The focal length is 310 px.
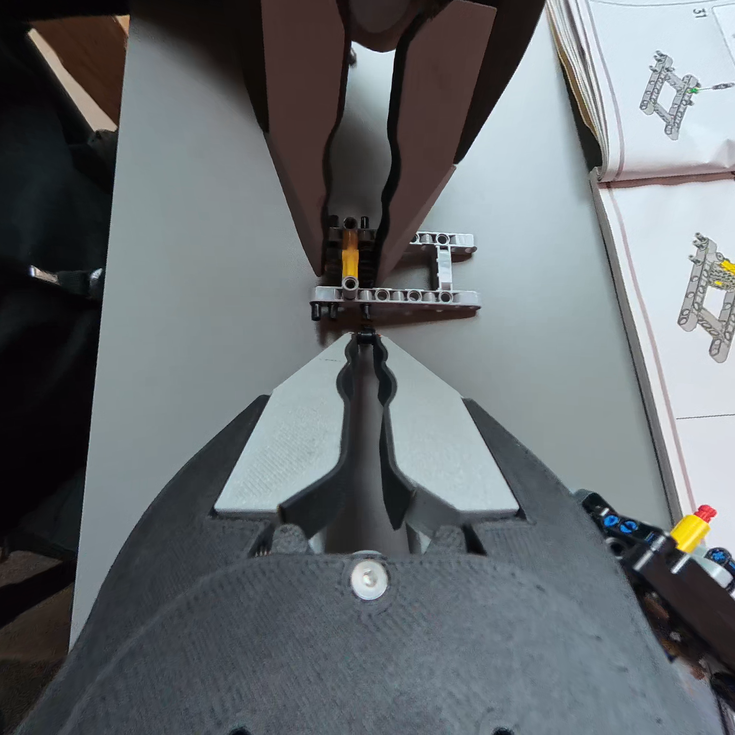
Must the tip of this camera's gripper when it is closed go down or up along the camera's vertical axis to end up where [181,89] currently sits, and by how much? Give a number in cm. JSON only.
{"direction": "up", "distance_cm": 16.6}

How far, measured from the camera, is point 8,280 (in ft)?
0.586

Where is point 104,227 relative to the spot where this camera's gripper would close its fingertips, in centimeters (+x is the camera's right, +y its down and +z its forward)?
(-20.1, -9.3, 8.4)

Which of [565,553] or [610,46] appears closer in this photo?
[565,553]

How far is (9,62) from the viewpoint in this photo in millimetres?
206

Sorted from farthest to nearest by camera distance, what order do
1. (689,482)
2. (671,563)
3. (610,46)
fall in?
(610,46) → (689,482) → (671,563)

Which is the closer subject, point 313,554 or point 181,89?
point 313,554

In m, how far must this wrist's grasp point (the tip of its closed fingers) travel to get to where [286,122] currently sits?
0.089

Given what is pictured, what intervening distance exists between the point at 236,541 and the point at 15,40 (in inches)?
20.02

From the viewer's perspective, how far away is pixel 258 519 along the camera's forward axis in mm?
63

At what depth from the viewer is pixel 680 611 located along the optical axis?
0.091 m

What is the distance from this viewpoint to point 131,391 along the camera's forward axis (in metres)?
0.165

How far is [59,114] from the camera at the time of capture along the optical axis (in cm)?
35.0

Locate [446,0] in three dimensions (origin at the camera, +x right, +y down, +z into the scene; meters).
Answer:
(0.024, -0.110, 0.093)

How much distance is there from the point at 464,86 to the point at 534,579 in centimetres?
13.9

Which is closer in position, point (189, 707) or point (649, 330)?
point (189, 707)

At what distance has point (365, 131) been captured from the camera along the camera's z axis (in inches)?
7.35

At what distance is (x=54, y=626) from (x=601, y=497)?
1.253 meters

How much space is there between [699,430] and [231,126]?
301mm

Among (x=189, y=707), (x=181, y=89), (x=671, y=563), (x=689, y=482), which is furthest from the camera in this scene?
(x=181, y=89)

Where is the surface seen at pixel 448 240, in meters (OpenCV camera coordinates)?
(0.042, -0.066, 0.161)

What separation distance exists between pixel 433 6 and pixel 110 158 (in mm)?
369

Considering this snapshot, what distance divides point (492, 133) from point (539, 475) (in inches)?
7.84

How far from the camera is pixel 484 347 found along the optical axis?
159mm

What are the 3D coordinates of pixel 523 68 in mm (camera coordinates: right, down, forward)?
(95, -182, 188)

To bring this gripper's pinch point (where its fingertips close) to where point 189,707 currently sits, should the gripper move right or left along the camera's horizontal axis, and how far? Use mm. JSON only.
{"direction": "left", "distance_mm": 21}

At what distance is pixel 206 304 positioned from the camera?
0.172m
